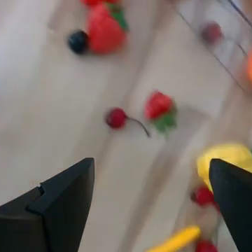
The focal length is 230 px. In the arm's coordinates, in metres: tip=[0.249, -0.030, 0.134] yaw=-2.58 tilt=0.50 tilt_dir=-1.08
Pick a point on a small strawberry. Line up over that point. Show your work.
Small strawberry: at (159, 108)
Spot straight below the gripper: (137, 164)
Error right in the image ≈ 0.020 m
Error up in the image ≈ 0.055 m
Image right, in the arm's axes = (cos(yaw), sin(yaw)) = (cos(-2.58), sin(-2.58)) = (-0.846, -0.533)
Image up, in the arm's axes = (-sin(yaw), cos(yaw)) = (0.533, -0.846)
Move = error right * image right + error up * image up = 0.020 * (-0.846, -0.533) + 0.055 * (0.533, -0.846) = (0.012, -0.057) m
New position = tip + move = (0.249, -0.030) + (0.012, -0.057) = (0.261, -0.087) m
Distance to move = sqrt(0.012^2 + (-0.057)^2) = 0.058 m
Lined up to begin with (within 0.02 m)? 0.058 >= 0.02, so no
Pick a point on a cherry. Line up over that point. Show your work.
Cherry: at (115, 118)
Spot straight below the gripper: (137, 164)
Error right in the image ≈ -0.022 m
Error up in the image ≈ 0.047 m
Image right, in the arm's axes = (cos(yaw), sin(yaw)) = (cos(-2.58), sin(-2.58)) = (-0.846, -0.533)
Image up, in the arm's axes = (-sin(yaw), cos(yaw)) = (0.533, -0.846)
Move = error right * image right + error up * image up = -0.022 * (-0.846, -0.533) + 0.047 * (0.533, -0.846) = (0.044, -0.028) m
New position = tip + move = (0.249, -0.030) + (0.044, -0.028) = (0.293, -0.058) m
Distance to move = sqrt(0.044^2 + (-0.028)^2) = 0.052 m
Lined up to begin with (within 0.02 m)? 0.052 >= 0.02, so no
